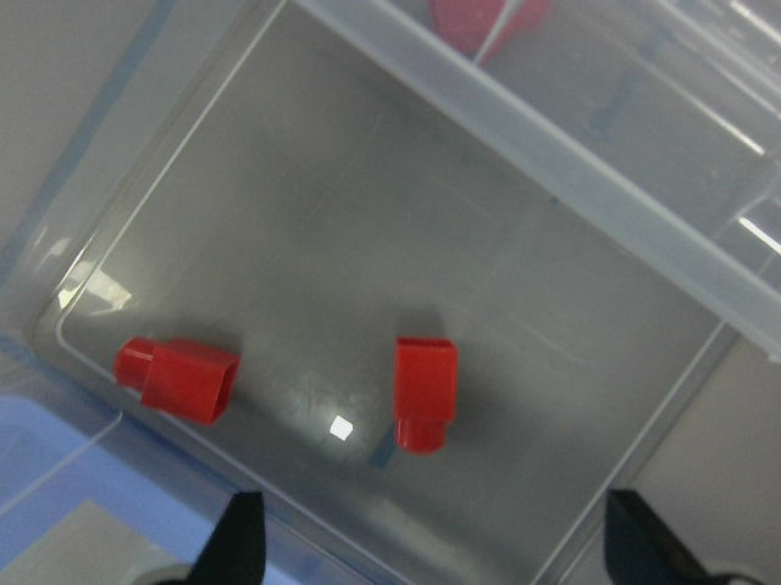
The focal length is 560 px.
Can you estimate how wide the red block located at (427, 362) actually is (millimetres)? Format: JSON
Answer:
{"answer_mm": 30}
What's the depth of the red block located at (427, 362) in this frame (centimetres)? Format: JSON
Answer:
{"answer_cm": 28.7}
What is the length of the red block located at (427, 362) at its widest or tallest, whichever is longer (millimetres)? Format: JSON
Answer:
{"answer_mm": 59}
